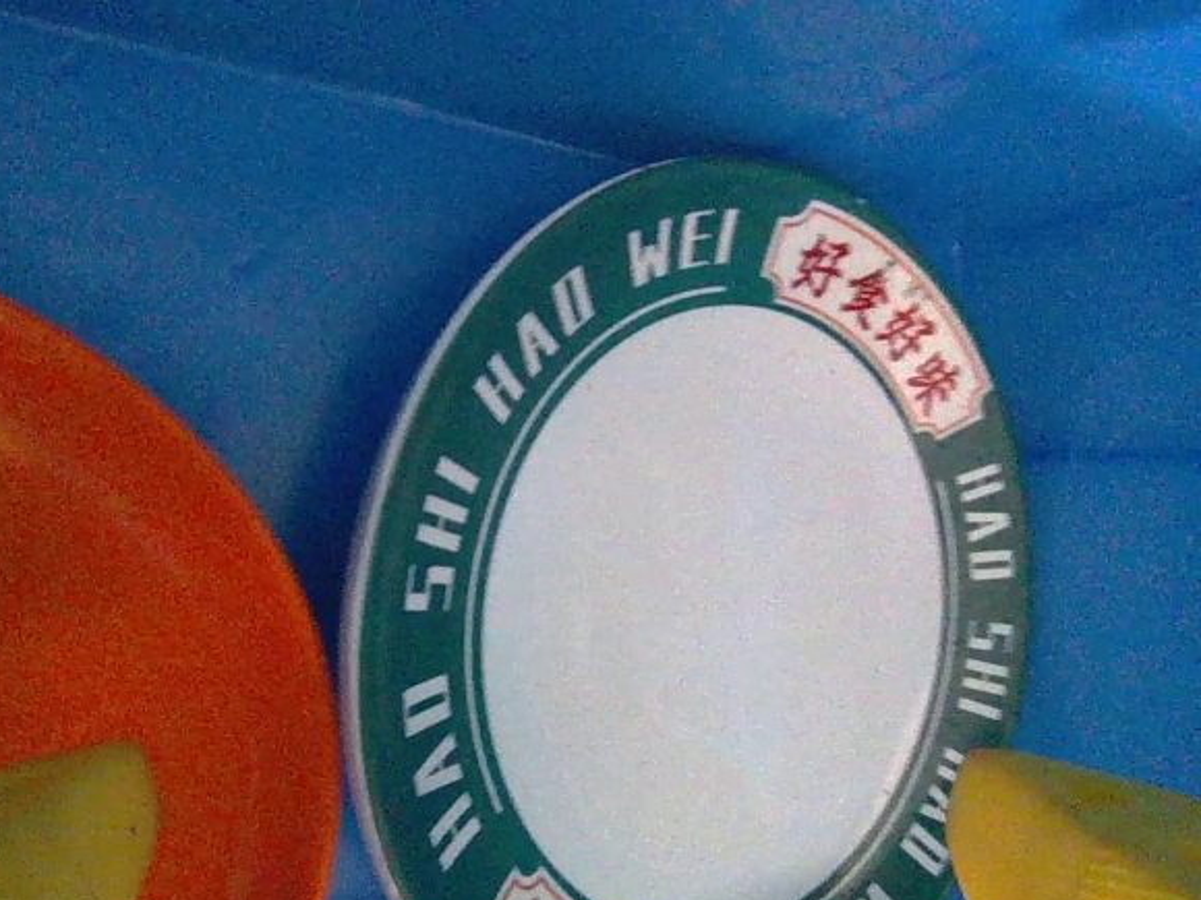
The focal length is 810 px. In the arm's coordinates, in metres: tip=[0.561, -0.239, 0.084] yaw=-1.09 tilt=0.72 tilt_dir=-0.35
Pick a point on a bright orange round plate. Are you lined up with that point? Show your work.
Bright orange round plate: pixel (83, 621)
Going straight down, the gripper lands at: (418, 711)
Offset right in the image ≈ -0.046 m
Offset up in the image ≈ 0.016 m
Image right, in the arm's axes = (cos(yaw), sin(yaw)) = (cos(-1.09), sin(-1.09)) = (0.462, -0.887)
Image up, in the arm's axes = (-sin(yaw), cos(yaw)) = (0.887, 0.462)
Move = offset right × image right + offset up × image up = -0.046 × (0.462, -0.887) + 0.016 × (0.887, 0.462) = (-0.007, 0.048) m
New position = tip + move = (0.561, -0.239) + (-0.007, 0.048) = (0.554, -0.191) m
Distance to move = √((-0.007)² + 0.048²) = 0.049 m
Lined up (within 0.02 m)? 0.049 ≥ 0.02, so no
